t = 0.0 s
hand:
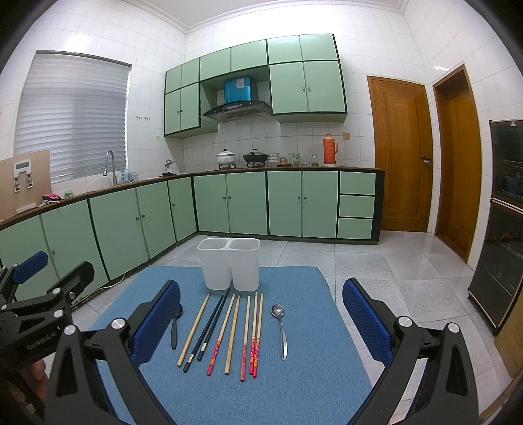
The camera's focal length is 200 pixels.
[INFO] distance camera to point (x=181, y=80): 204 cm.
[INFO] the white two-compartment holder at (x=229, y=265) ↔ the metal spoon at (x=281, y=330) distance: 20 cm.
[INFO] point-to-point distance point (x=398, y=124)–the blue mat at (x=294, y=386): 272 cm.
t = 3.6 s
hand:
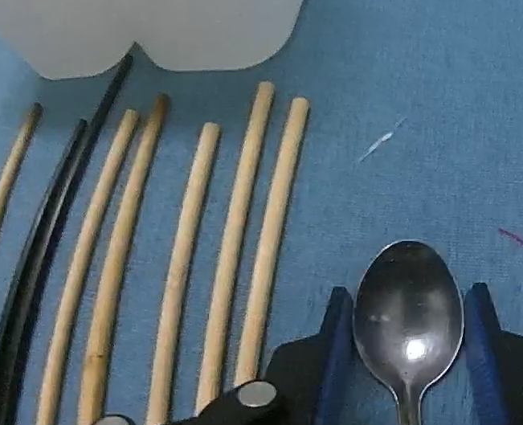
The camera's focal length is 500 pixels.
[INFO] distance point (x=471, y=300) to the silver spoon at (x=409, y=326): 2 cm.
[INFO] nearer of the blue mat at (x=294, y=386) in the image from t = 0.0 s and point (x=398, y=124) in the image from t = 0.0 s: The blue mat at (x=294, y=386) in the image from t = 0.0 s.
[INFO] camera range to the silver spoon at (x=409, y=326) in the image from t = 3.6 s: 11 cm.
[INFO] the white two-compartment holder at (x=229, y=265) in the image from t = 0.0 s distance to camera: 47 cm.
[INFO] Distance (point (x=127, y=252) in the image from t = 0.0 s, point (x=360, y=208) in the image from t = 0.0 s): 216 cm.
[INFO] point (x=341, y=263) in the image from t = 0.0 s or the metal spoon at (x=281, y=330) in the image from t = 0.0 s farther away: Point (x=341, y=263) in the image from t = 0.0 s.
